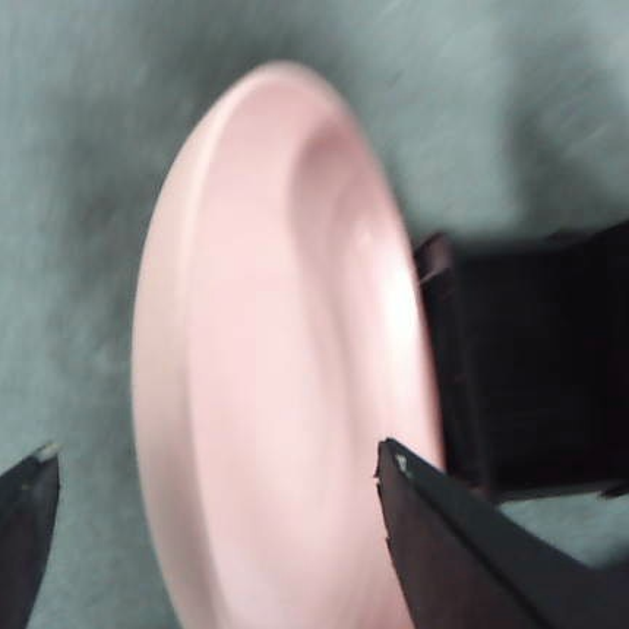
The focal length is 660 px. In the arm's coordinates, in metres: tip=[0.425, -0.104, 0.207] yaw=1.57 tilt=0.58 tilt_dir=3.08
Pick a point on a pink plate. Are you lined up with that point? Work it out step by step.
Pink plate: pixel (283, 353)
Where the gripper would land: (208, 456)
Gap right in the image ≈ 0.026 m
Gap up in the image ≈ 0.037 m
Image right, in the arm's axes = (cos(yaw), sin(yaw)) = (cos(1.57), sin(1.57)) = (0.001, 1.000)
Image up, in the arm's axes = (-sin(yaw), cos(yaw)) = (-1.000, 0.001)
Move = gap right · image right + gap up · image up = 0.026 · (0.001, 1.000) + 0.037 · (-1.000, 0.001) = (-0.037, 0.026) m
New position = tip + move = (0.425, -0.104) + (-0.037, 0.026) = (0.388, -0.078) m
Distance to move = √((-0.037)² + 0.026²) = 0.045 m
Lined up (within 0.02 m)? 0.045 ≥ 0.02, so no
